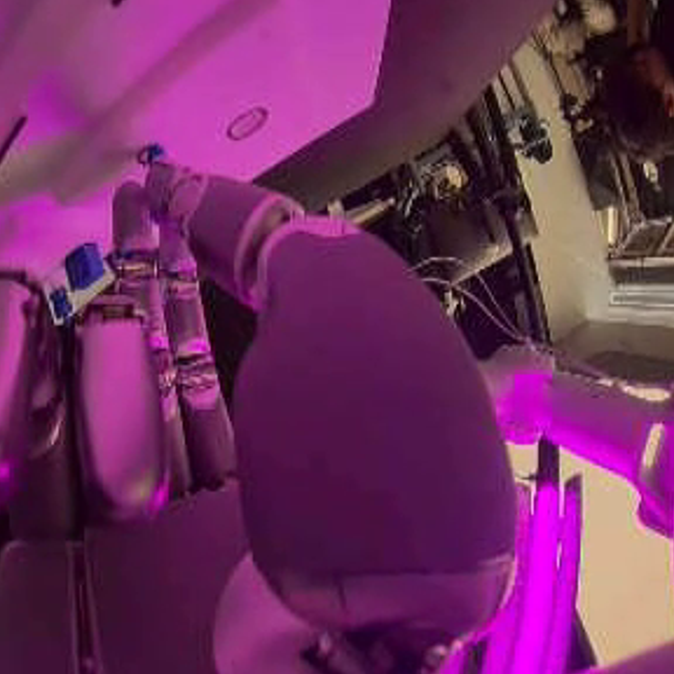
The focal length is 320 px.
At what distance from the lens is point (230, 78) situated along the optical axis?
0.103 meters

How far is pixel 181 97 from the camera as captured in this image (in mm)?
92

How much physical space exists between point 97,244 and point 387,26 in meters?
0.193

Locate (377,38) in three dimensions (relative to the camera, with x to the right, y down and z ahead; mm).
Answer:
(30, -122, 137)

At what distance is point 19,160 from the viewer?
58 millimetres

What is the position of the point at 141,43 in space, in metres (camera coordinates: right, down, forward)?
(-0.051, -0.067, 0.060)

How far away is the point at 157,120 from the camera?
0.309 ft

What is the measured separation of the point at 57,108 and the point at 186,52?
1.74 inches

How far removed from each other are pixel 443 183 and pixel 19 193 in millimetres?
1799

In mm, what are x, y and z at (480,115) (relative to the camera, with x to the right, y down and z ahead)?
(261, -283, 466)

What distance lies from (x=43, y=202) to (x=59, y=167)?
21mm

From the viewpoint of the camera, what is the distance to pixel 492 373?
1.484 feet

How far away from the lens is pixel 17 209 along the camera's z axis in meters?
0.074

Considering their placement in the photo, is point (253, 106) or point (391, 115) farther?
point (391, 115)

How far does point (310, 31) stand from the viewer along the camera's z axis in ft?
0.347

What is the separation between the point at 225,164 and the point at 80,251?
0.322ft

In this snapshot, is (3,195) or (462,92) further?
(462,92)

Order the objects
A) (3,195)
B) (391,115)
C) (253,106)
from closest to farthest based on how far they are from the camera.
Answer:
(3,195) < (253,106) < (391,115)

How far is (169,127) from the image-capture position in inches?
4.06

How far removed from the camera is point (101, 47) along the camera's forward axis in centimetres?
5.1

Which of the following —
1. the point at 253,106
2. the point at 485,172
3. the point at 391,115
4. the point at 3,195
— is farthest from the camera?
the point at 485,172
